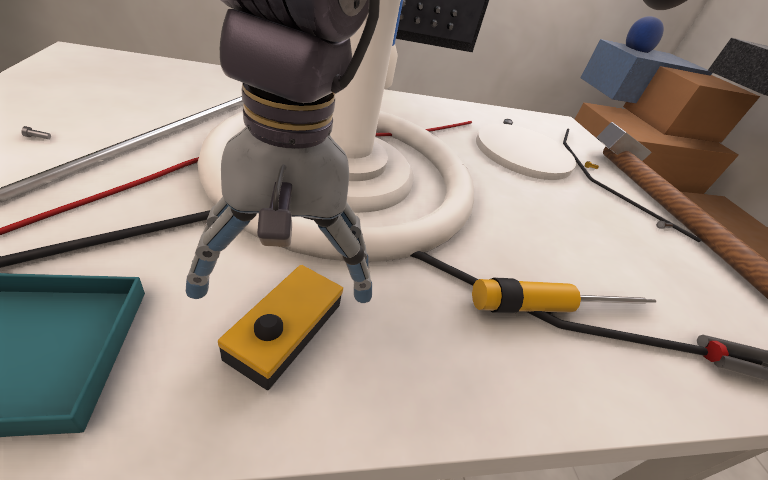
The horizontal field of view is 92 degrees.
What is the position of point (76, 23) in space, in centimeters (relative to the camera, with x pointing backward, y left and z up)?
(-195.5, 162.0, 114.1)

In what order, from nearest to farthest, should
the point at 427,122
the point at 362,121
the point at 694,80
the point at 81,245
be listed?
1. the point at 81,245
2. the point at 362,121
3. the point at 427,122
4. the point at 694,80

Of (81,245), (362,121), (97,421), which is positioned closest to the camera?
(97,421)

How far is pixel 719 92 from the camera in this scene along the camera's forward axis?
69.83 inches

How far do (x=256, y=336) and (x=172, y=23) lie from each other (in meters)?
2.316

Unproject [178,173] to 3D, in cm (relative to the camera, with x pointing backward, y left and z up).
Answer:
(-59.1, 32.7, 10.6)

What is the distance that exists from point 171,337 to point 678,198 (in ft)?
3.142

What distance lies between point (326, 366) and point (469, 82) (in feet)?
8.003

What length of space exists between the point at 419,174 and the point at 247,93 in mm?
532

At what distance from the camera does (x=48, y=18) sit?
1925mm

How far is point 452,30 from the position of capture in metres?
1.617

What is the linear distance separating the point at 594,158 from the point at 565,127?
0.187 meters

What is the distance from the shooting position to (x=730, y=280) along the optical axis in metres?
0.660

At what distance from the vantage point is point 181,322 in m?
0.398

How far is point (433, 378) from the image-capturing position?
0.405 meters

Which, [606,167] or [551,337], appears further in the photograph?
[606,167]

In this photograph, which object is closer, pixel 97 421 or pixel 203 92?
pixel 97 421

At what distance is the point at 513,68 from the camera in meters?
2.416

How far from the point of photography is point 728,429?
0.428m

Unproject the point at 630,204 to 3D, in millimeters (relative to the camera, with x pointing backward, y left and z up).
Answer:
(-810, -538, 77)

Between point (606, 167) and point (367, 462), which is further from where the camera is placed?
point (606, 167)

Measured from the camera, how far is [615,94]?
2011 mm

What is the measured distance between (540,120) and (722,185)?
5.976 ft
